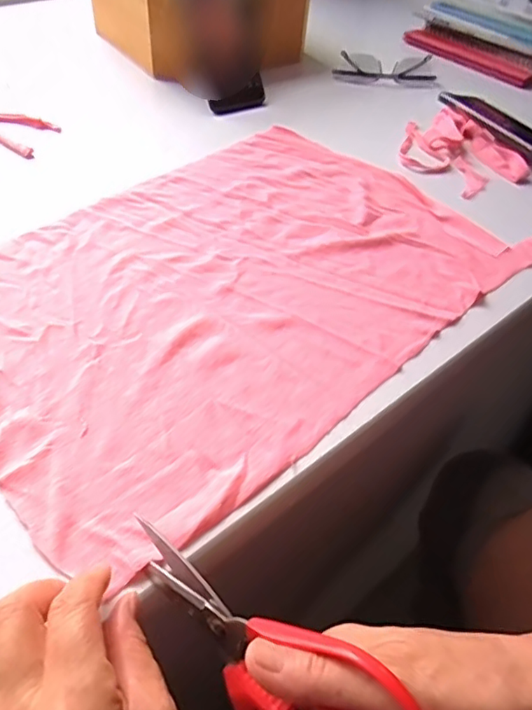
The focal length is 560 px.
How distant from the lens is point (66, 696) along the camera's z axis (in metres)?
0.19

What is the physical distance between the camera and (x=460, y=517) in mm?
644

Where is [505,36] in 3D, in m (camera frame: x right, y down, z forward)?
(0.321, -0.428, 0.747)

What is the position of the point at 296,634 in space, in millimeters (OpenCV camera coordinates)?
(12, 114, 227)

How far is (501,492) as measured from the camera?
633 mm

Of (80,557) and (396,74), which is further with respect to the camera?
(396,74)

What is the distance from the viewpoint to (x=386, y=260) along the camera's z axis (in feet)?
1.54

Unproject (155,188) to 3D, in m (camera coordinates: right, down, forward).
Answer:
(-0.103, -0.156, 0.521)

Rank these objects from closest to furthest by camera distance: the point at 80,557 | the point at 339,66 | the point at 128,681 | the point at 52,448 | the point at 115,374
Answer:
1. the point at 128,681
2. the point at 80,557
3. the point at 52,448
4. the point at 115,374
5. the point at 339,66

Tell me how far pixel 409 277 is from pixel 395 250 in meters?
0.04

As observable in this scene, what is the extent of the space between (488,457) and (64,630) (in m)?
0.56

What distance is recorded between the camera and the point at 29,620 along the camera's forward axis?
0.22m

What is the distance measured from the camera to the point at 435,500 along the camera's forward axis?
2.175 feet

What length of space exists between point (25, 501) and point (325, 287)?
0.859 feet

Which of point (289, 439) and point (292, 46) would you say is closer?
point (289, 439)

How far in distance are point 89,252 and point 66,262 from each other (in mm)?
21

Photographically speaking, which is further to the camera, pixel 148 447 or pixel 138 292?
pixel 138 292

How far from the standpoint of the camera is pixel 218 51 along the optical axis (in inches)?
24.43

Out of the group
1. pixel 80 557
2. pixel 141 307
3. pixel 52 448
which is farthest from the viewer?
pixel 141 307

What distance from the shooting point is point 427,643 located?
222 millimetres

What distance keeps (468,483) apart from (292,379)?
37.7 centimetres

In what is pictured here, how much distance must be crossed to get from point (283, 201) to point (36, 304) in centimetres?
24.0

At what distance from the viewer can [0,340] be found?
37.7 cm
